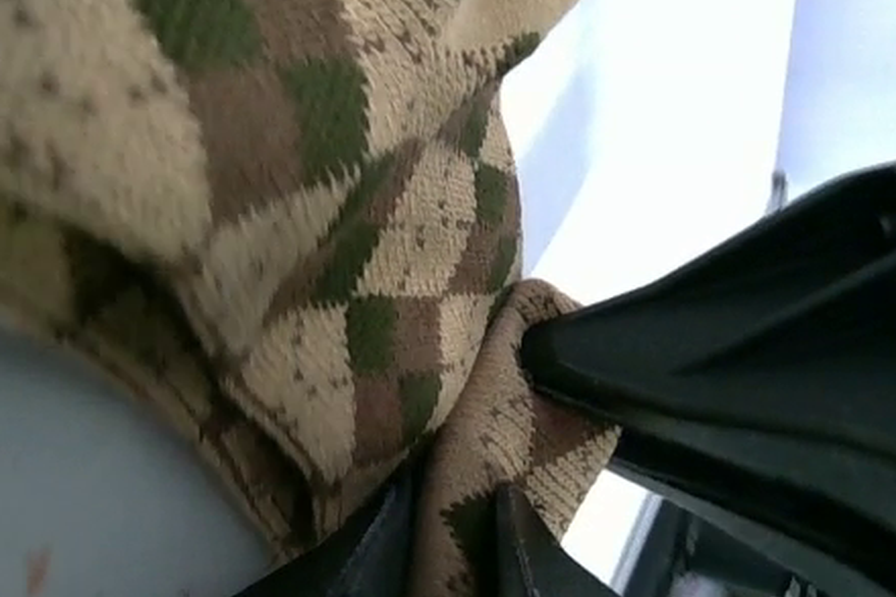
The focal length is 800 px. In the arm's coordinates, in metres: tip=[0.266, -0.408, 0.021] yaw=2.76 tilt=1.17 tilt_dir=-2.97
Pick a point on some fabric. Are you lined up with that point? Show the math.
Fabric: pixel (200, 145)
Where the gripper would land if lowered straight down: (447, 501)
Error right in the picture ≈ -0.059 m
Error up in the picture ≈ 0.067 m
Picture right, in the arm's axes = (cos(yaw), sin(yaw)) = (cos(2.76), sin(2.76)) = (-0.928, 0.372)
Picture up, in the arm's axes = (-sin(yaw), cos(yaw)) = (-0.372, -0.928)
Move = error right * picture right + error up * picture up = -0.059 * (-0.928, 0.372) + 0.067 * (-0.372, -0.928) = (0.030, -0.084) m
Target = tip + move = (0.266, -0.408) + (0.030, -0.084) = (0.296, -0.492) m
Length of the move = sqrt(0.030^2 + (-0.084)^2) = 0.089 m
Lined up (within 0.02 m)? 0.089 >= 0.02, so no
